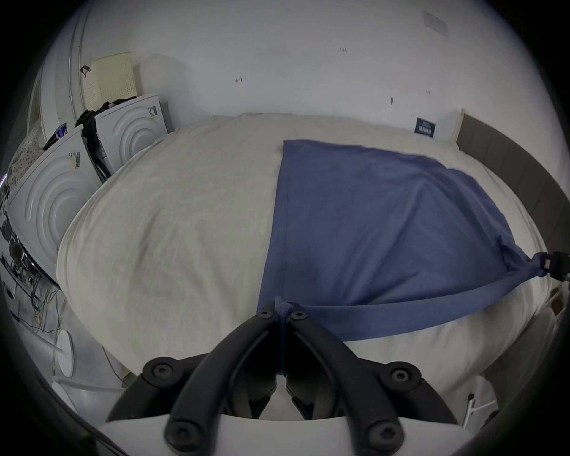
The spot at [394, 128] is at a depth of 737mm.
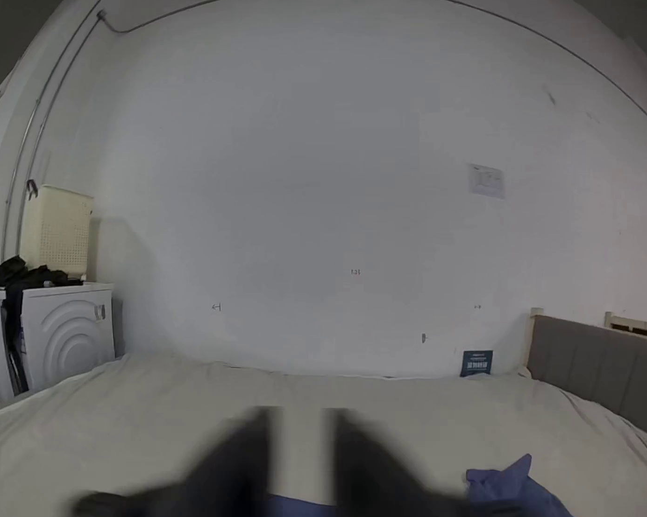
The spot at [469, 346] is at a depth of 1125mm.
